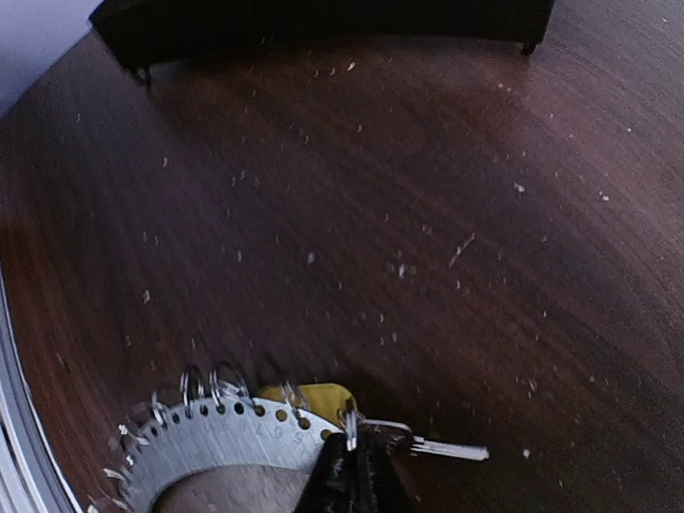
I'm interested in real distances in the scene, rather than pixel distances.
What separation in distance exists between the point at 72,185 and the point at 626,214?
1.129 ft

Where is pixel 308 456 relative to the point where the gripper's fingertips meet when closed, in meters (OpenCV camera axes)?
(-0.016, 0.021, 0.028)

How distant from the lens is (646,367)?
0.117 meters

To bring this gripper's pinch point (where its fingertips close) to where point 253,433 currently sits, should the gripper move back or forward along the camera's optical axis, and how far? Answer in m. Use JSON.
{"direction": "forward", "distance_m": 0.034}

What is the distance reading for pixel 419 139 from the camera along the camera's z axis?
17.3 centimetres

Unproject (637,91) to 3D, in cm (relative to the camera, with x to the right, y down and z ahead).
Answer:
(19.0, -10.6, 16.8)

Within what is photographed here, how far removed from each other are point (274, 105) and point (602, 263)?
0.630ft

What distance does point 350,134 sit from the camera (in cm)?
18.0

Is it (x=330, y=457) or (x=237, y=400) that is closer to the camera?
(x=330, y=457)

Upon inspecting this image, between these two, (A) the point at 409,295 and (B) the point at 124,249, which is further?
(B) the point at 124,249

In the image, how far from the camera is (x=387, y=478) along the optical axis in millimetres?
67

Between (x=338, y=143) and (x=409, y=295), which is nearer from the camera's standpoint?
(x=409, y=295)

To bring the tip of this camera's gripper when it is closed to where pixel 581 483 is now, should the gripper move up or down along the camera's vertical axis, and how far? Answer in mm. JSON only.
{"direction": "down", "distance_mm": 39}

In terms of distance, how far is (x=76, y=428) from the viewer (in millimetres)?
144

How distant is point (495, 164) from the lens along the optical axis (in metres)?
0.162

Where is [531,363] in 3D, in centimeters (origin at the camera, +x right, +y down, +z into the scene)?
(7.4, 4.4, 12.8)

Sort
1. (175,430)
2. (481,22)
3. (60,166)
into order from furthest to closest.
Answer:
(60,166) → (481,22) → (175,430)

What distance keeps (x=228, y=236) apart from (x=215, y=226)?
0.034ft

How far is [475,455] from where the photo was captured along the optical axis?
119 millimetres

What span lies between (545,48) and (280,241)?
0.681ft

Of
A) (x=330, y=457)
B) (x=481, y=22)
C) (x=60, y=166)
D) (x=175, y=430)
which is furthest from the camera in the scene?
(x=60, y=166)

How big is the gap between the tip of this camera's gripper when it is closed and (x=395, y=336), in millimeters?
57

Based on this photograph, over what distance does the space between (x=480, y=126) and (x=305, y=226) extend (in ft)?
0.337

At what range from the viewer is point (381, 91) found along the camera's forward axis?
189mm

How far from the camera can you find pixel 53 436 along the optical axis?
143 millimetres

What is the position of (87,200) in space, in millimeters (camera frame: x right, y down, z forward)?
(-173, -35, 198)

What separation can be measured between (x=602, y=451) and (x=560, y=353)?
0.159 feet
